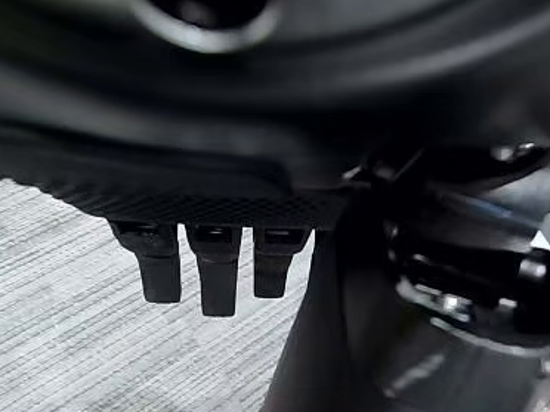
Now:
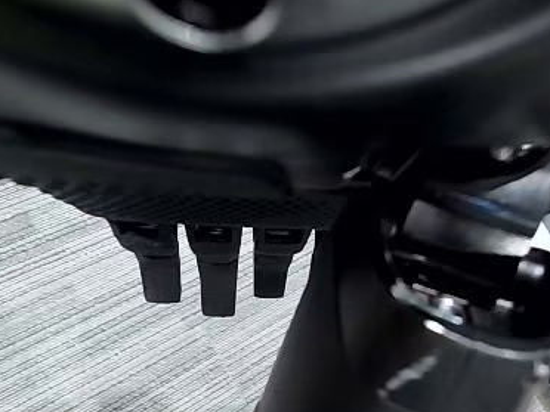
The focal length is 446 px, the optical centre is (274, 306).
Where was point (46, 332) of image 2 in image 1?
[26, 334]
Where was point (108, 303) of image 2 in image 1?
[87, 301]
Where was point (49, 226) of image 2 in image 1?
[21, 227]
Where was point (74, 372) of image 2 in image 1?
[58, 372]
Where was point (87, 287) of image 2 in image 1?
[64, 286]
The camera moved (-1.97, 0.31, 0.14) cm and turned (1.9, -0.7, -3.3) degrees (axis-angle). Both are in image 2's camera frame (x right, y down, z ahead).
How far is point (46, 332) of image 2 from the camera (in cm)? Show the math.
In image 1: (26, 334)
Lens distortion: small
Corrected for the turn = (26, 334) rotated by (-1.9, 0.7, 3.3) degrees = (31, 335)
Disparity in x = 31 - 46 = -15 px
Pixels from centre = 31 - 274 = -243 px
Depth = (focal length * move right - pixels from centre * move ahead) / disparity = (446 * (-1.97) - (-243) * 0.14) / (-15) = (-878.62 - (-34.02)) / (-15) = -844.6 / (-15) = 56.3 cm
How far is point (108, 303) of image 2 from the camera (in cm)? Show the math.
In image 1: (87, 301)
Lens distortion: small
Corrected for the turn = (87, 301) rotated by (-1.9, 0.7, 3.3) degrees = (94, 305)
Disparity in x = 94 - 108 = -14 px
Pixels from centre = 94 - 274 = -180 px
Depth = (focal length * move right - pixels from centre * move ahead) / disparity = (446 * (-1.97) - (-180) * 0.14) / (-14) = (-878.62 - (-25.2)) / (-14) = -853.42 / (-14) = 61.0 cm
